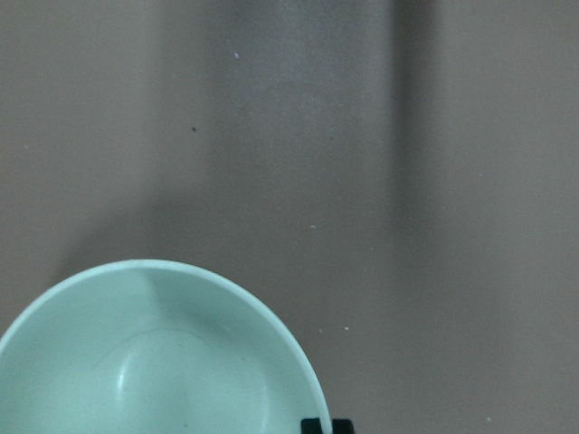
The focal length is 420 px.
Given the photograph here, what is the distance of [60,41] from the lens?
216 millimetres

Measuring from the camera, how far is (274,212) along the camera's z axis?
0.698ft

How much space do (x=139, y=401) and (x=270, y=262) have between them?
9.2 cm

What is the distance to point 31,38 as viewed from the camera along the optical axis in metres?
0.216

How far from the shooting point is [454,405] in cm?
20.8

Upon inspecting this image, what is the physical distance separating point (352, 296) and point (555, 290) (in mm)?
104

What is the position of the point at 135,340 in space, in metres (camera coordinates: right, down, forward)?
(-0.075, 0.060, 0.201)

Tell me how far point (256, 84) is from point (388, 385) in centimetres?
16.7

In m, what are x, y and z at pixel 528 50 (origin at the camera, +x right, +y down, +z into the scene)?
(0.126, -0.087, 0.220)

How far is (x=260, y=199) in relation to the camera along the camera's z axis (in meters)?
0.213

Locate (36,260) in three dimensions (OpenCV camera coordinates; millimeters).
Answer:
(-127, 23, 209)

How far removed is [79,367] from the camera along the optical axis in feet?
0.629

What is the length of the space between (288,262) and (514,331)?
11.9 cm

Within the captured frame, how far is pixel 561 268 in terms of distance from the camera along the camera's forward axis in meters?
0.213

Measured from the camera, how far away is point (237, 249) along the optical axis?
0.211 metres

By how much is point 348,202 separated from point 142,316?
0.374 ft

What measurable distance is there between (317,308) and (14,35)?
0.693ft

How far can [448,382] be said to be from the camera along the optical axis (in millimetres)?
209
